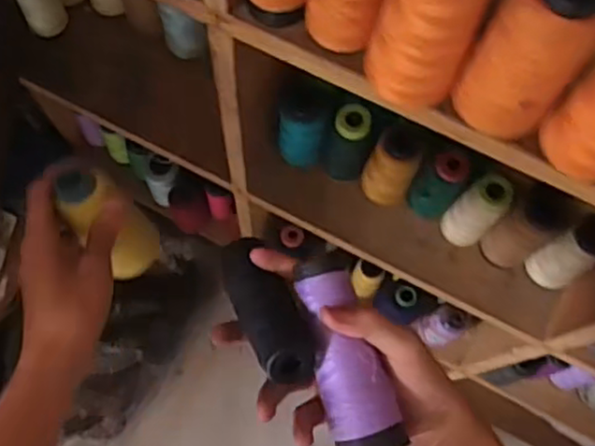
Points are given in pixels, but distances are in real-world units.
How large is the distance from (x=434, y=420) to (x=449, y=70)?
0.20 meters

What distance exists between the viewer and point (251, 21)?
1.325 feet

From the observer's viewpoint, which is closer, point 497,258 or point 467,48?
point 467,48

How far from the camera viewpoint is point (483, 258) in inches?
27.26

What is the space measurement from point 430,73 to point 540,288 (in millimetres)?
392

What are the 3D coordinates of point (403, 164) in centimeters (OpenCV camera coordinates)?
(9.6, -5.5, 62.6)

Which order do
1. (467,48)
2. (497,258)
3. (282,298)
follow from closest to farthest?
(467,48), (282,298), (497,258)

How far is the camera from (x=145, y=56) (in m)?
0.73

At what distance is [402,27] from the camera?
1.062 feet

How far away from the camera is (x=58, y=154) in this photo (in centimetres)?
101.4

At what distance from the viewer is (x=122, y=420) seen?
1.14 metres

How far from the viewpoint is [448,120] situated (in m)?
0.39

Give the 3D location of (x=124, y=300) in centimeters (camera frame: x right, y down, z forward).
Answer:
(-28.2, 12.4, 109.2)

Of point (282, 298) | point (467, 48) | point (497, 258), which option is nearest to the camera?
point (467, 48)

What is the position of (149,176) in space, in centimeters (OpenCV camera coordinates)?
(-21.0, -6.7, 93.7)

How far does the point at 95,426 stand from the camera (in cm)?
112.2

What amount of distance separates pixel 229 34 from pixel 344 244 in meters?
0.33

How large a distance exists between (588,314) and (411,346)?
11.13 inches

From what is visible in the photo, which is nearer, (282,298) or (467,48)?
(467,48)

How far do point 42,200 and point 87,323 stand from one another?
0.09 metres

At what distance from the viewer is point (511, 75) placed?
32.9 cm

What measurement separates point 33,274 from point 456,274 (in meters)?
0.42
